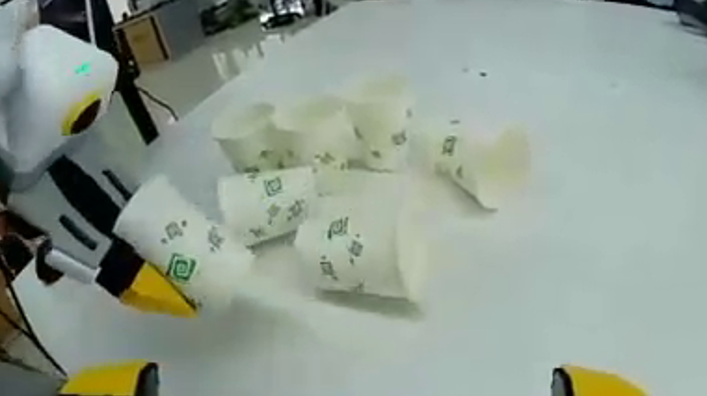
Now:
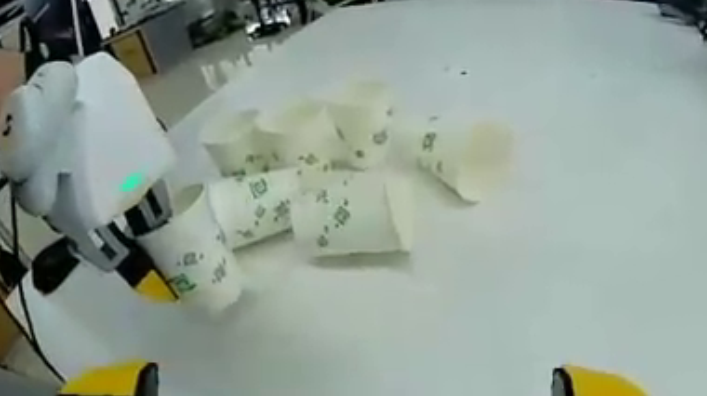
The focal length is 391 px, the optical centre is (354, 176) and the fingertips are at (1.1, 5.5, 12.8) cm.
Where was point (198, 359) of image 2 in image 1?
[198, 363]
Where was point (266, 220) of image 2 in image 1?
[280, 219]
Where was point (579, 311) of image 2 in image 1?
[592, 323]
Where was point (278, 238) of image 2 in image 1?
[291, 238]
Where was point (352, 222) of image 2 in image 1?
[369, 227]
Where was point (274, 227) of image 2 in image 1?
[287, 227]
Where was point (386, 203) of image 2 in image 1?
[402, 209]
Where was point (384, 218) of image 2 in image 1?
[399, 224]
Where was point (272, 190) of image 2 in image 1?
[287, 189]
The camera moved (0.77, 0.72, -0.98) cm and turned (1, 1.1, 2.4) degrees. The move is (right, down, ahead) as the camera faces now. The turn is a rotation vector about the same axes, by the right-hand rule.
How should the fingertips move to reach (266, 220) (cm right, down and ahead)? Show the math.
Match in image 1: (280, 219)
Lens distortion: small
With the camera's turn undone = (280, 219) rotated by (-1, -1.1, -2.4) degrees = (274, 229)
Disparity in y = 229 − 220 = 9 px, too small to triangulate
Depth by eye ≈ 33.7 cm
Right of the camera = (x − centre x) × depth / focal length = (266 − 354) × 33.7 / 391 = -7.6 cm
Down from the camera = (y − centre y) × depth / focal length = (220 − 176) × 33.7 / 391 = 3.8 cm
Offset = (right, down, depth) − fingertips = (-7.6, 3.8, 33.7) − (1.1, 5.5, 12.8) = (-8.7, -1.7, 20.9) cm
Between the fingers? no
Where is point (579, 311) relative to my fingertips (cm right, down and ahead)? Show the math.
Match in image 1: (592, 323)
Lens distortion: too large to triangulate
Depth by eye ≈ 23.3 cm
Right of the camera ≈ 16.0 cm
Down from the camera ≈ 9.6 cm
Offset = (right, down, depth) − fingertips = (16.0, 9.6, 23.3) − (1.1, 5.5, 12.8) = (14.9, 4.1, 10.5) cm
Between the fingers? no
